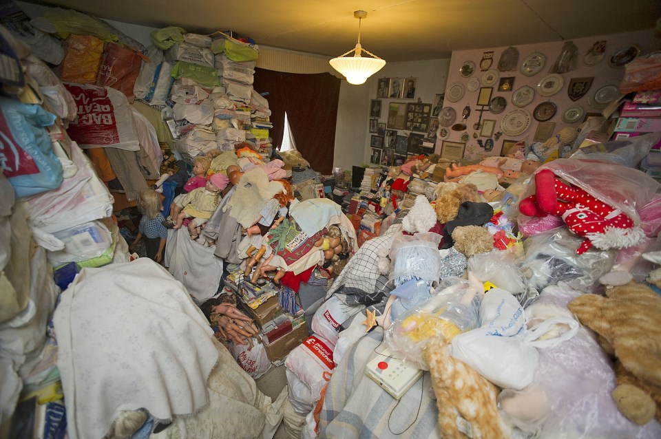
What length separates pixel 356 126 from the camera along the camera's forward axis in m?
5.81

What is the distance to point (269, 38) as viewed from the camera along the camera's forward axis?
355 centimetres

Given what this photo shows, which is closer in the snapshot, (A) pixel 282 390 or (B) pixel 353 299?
(B) pixel 353 299

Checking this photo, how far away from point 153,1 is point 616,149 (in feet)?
11.5

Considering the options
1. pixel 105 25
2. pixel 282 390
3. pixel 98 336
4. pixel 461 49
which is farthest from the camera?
pixel 461 49

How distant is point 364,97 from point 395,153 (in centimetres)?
140

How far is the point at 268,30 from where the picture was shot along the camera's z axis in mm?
3111

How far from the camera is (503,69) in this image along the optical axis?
3.43 meters

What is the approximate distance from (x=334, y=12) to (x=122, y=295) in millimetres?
2667

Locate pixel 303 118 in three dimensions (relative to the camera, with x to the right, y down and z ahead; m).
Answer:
(-0.50, -1.89, 4.96)

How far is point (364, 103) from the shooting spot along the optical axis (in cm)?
570

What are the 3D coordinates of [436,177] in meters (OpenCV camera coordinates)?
(1.15, -0.46, 2.90)

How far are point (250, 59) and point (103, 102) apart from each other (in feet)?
5.70

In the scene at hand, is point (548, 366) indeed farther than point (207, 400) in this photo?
No

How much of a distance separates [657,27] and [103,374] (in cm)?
319

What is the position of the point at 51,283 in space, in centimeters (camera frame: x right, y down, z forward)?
(-103, 24, 98)

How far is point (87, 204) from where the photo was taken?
1062 millimetres

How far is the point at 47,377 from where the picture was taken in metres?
0.86

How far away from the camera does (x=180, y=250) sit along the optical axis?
261 centimetres

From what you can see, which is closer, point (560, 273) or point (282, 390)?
point (560, 273)

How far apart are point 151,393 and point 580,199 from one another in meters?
1.91

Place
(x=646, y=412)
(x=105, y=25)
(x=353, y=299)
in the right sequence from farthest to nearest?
(x=105, y=25), (x=353, y=299), (x=646, y=412)

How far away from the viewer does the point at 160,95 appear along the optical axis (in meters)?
3.15
